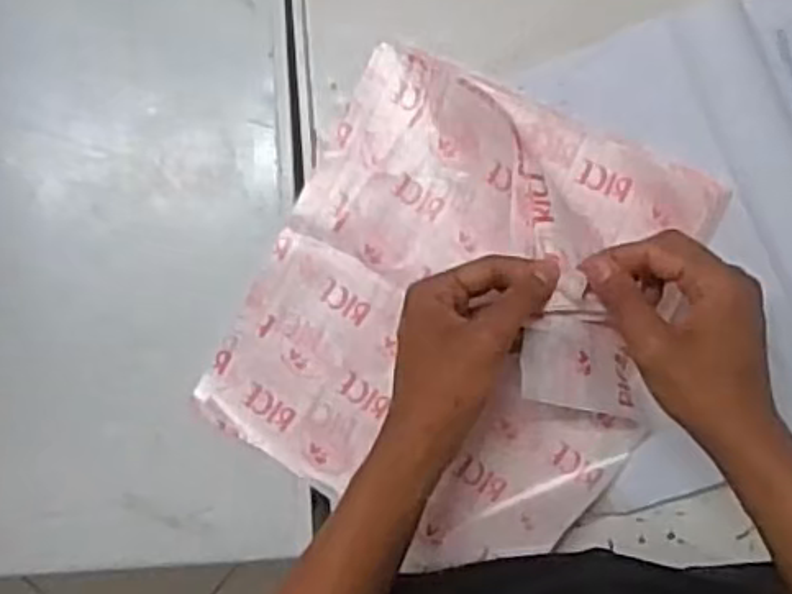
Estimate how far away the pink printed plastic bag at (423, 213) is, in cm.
59.3
